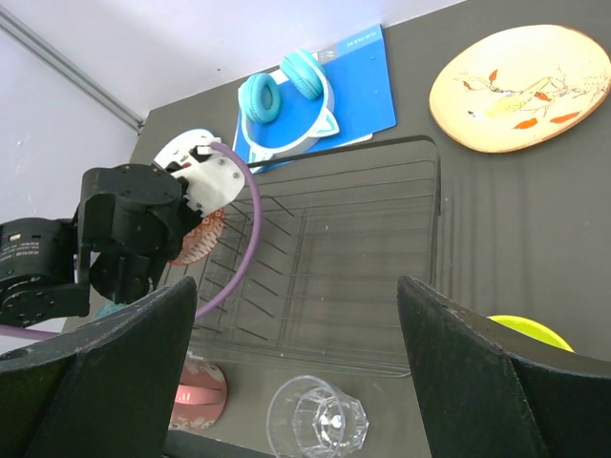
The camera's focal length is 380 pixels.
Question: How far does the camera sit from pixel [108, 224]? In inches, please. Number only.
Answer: 11.0

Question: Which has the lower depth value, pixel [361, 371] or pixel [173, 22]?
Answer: pixel [361, 371]

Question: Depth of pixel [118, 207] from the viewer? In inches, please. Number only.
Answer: 10.8

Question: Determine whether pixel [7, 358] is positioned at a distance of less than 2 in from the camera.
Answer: No

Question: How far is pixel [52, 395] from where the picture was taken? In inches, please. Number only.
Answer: 2.5

